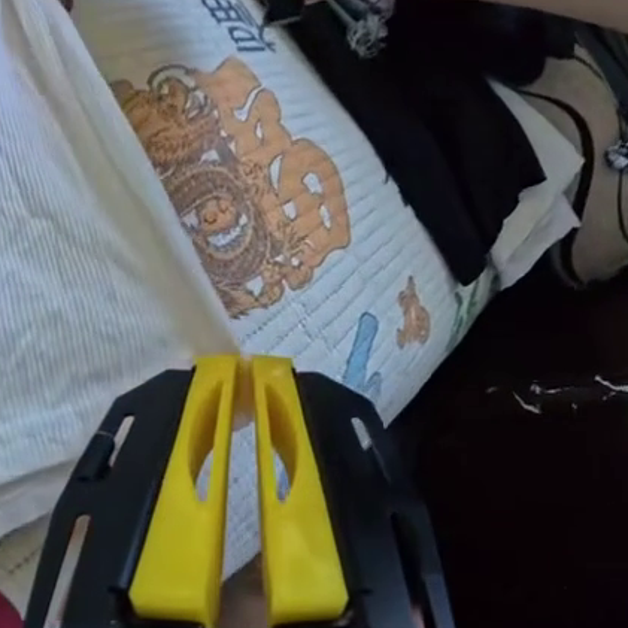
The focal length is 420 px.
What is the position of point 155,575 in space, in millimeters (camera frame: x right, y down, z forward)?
(-26, 44, 59)

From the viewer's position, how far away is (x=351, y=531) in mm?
71

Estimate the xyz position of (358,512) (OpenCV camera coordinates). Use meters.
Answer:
(0.009, 0.038, 0.075)

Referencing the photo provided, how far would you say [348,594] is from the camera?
60 mm

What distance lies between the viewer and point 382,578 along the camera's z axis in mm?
63

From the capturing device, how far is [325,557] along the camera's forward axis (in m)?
0.066

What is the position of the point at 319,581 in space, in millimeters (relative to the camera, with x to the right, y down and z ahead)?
(2, 44, 62)

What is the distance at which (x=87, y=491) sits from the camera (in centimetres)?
7.0

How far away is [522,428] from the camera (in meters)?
0.399

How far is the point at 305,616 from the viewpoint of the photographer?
0.187 feet

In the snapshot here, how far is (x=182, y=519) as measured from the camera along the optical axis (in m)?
0.069

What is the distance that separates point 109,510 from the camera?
0.220 ft
